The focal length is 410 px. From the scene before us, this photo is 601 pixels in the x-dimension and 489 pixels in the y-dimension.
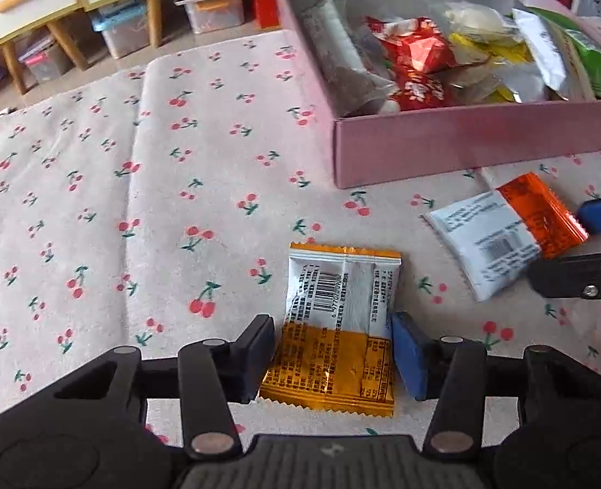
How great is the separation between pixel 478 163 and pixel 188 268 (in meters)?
0.161

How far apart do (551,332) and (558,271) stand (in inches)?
1.18

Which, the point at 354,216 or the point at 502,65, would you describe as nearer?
the point at 354,216

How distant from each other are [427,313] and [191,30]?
3.547 feet

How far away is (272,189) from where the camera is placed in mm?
209

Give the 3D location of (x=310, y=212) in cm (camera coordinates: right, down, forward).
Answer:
(0.5, -1.6, 19.8)

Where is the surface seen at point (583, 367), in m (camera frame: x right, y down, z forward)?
(0.066, 0.030, 0.076)

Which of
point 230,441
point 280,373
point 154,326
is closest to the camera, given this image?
point 230,441

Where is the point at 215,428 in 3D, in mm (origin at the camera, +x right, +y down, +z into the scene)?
(-16, 33, 67)

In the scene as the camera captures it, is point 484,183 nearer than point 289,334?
No

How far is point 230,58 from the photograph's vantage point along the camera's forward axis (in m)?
0.288

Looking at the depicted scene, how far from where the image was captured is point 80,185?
22.6 cm

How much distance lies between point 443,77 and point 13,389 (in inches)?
11.54

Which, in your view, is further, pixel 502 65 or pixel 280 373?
pixel 502 65

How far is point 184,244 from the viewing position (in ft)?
0.640

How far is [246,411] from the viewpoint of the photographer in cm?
14.8

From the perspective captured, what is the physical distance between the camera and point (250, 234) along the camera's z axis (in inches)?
7.69

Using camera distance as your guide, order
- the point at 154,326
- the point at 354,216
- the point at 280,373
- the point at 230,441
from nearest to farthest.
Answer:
the point at 230,441 < the point at 280,373 < the point at 154,326 < the point at 354,216

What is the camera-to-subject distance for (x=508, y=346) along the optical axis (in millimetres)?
152

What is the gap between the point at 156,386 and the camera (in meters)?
0.094

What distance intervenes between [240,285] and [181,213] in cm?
5.6

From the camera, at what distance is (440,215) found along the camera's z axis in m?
0.187
